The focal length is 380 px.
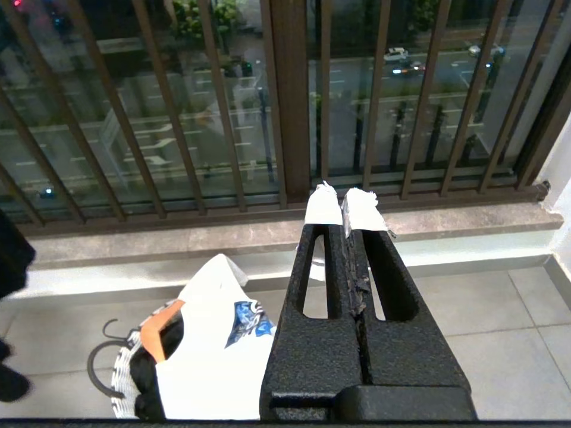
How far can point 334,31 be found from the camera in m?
0.847

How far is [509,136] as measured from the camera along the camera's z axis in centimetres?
108.1

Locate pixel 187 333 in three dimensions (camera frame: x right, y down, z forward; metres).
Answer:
(-0.239, 0.293, 0.961)

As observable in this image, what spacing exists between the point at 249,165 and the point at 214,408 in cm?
65.0

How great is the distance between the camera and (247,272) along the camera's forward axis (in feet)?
4.395

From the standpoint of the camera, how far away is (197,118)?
1.019 m

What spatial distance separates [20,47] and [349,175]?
0.863 m

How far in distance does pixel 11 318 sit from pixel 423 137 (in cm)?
150.1

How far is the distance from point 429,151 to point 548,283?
0.701 m

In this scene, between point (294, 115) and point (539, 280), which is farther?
point (539, 280)

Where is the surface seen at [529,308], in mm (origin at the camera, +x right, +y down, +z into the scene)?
(832, 323, 1251)

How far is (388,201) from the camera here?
118.4 centimetres

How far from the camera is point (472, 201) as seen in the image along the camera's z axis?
1.184 metres

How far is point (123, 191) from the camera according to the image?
1.188m

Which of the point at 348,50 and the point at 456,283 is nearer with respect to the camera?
the point at 348,50

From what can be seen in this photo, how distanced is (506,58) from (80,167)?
1.167 meters

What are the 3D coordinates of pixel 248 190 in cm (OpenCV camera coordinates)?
(-11.3, -7.5, 122.5)

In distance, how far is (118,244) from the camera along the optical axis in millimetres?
1229

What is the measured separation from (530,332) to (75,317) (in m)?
1.538

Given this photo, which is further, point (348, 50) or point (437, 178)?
point (437, 178)

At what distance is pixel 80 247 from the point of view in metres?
1.232
